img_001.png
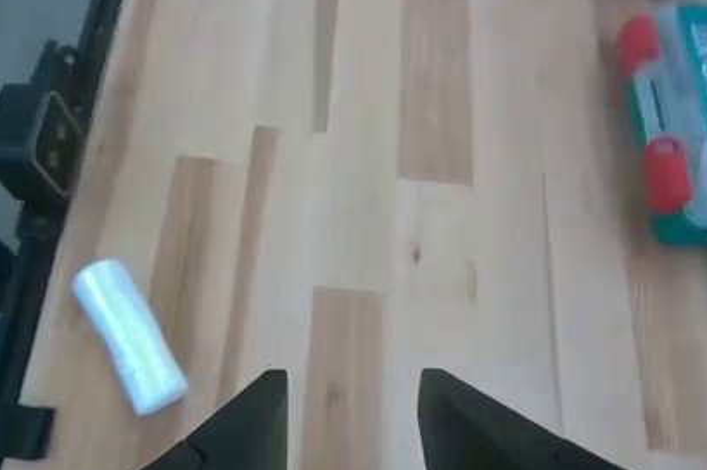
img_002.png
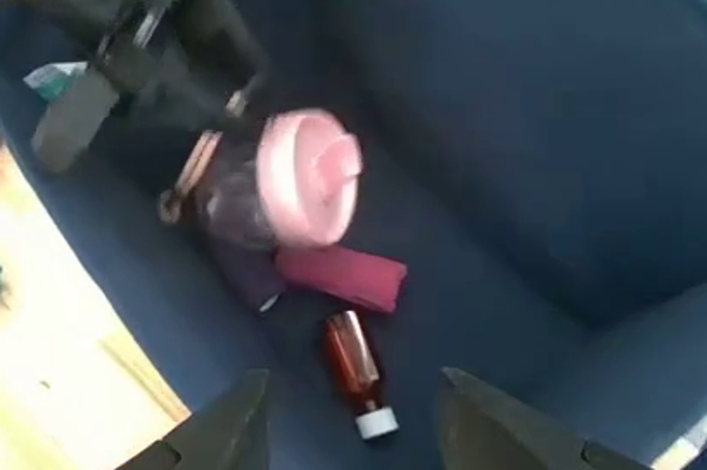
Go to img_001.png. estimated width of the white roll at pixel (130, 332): 0.027 metres
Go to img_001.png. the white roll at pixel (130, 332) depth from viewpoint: 0.269 metres
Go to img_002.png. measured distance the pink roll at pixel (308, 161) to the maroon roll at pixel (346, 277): 0.146 metres
